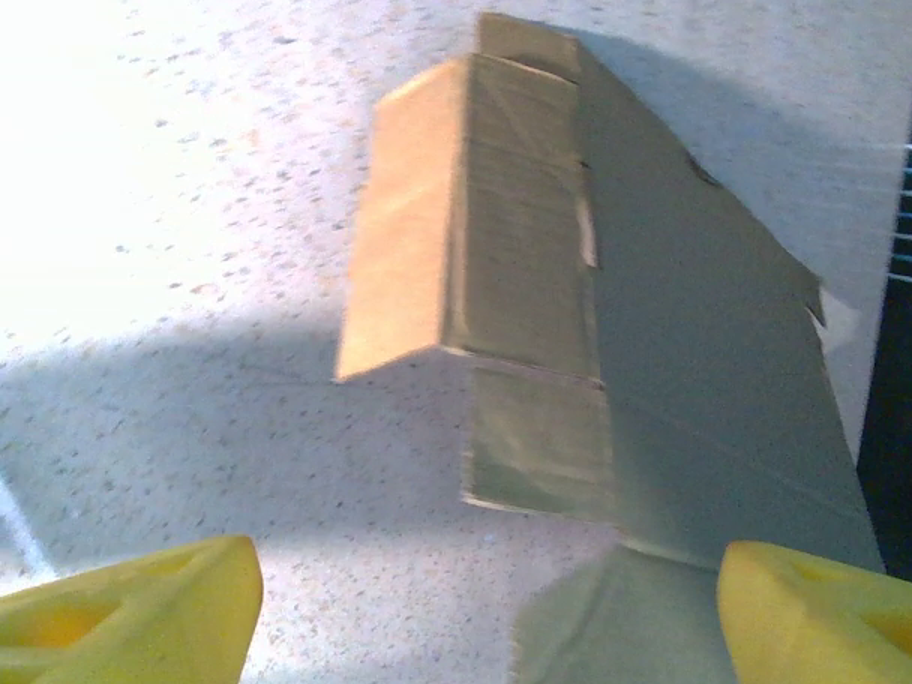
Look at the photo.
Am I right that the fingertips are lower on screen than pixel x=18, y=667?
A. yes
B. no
B
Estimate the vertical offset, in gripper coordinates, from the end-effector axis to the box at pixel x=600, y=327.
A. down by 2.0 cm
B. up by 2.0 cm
A
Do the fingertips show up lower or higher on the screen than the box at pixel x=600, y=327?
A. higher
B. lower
B
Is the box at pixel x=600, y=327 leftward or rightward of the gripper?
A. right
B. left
A
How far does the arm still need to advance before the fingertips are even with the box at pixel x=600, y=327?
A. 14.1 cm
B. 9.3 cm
A
